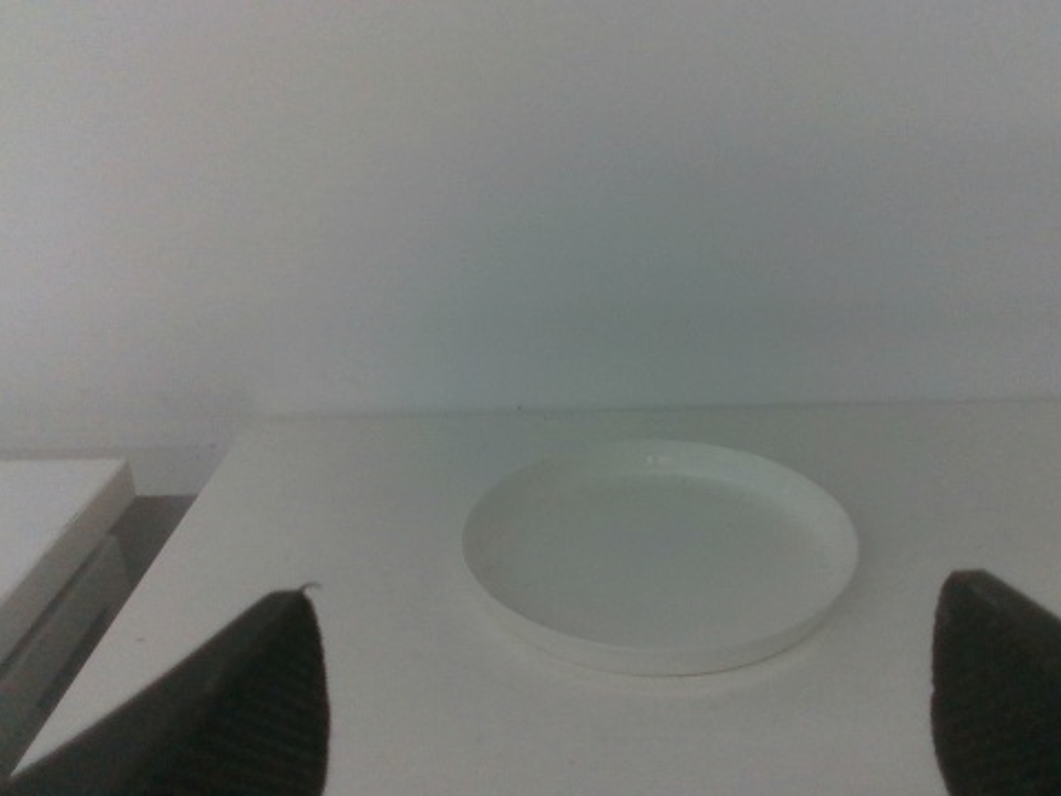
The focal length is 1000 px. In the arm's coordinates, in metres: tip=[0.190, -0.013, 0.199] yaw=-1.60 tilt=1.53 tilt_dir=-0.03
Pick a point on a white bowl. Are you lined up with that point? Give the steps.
White bowl: at (659, 551)
Where the gripper would land if it went straight down: below the image
Error right in the image: about 0.029 m
Error up in the image: about 0.312 m
Image right, in the arm's axes = (cos(yaw), sin(yaw)) = (cos(-1.60), sin(-1.60)) = (-0.029, -1.000)
Image up, in the arm's axes = (-sin(yaw), cos(yaw)) = (1.000, -0.029)
Move = error right * image right + error up * image up = 0.029 * (-0.029, -1.000) + 0.312 * (1.000, -0.029) = (0.311, -0.038) m
New position = tip + move = (0.190, -0.013) + (0.311, -0.038) = (0.501, -0.051) m
Length of the move = sqrt(0.311^2 + (-0.038)^2) = 0.313 m
Lined up (within 0.02 m)? 0.313 >= 0.02, so no
